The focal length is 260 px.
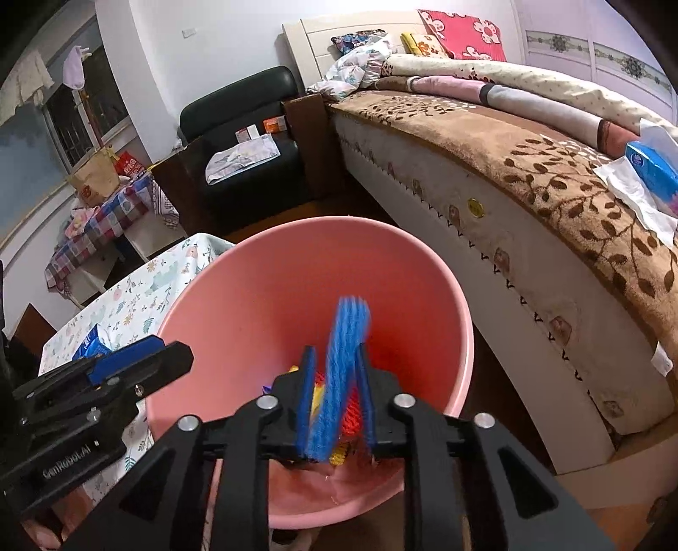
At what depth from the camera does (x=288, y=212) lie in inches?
50.31

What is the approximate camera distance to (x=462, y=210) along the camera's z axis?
0.44 metres

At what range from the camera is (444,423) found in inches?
2.63

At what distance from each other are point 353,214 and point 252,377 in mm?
984

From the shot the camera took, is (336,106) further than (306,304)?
Yes

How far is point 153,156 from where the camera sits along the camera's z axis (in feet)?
4.38

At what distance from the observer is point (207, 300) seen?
0.692 feet

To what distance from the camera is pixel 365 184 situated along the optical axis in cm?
104.6

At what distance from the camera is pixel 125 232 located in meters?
1.12

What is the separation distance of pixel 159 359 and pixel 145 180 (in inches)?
53.72

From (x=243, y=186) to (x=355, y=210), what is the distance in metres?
0.54

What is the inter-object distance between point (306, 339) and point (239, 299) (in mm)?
89

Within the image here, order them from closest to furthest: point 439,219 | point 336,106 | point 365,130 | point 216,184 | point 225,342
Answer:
point 225,342, point 439,219, point 365,130, point 336,106, point 216,184

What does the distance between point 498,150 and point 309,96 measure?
0.96m

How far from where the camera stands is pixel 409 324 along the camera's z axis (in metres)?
0.20

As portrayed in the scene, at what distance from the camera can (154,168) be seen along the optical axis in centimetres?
92.9

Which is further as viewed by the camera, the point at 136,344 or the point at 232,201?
the point at 232,201

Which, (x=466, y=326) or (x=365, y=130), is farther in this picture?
(x=365, y=130)

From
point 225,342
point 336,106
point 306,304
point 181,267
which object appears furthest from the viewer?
point 336,106

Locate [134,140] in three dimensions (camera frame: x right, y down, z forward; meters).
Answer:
(-1.503, -1.100, 1.264)

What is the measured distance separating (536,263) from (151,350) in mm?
437

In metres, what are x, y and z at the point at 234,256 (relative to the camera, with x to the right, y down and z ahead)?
(-0.091, -0.028, 0.219)

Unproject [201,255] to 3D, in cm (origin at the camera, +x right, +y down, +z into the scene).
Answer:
(-17.6, -4.2, 30.7)
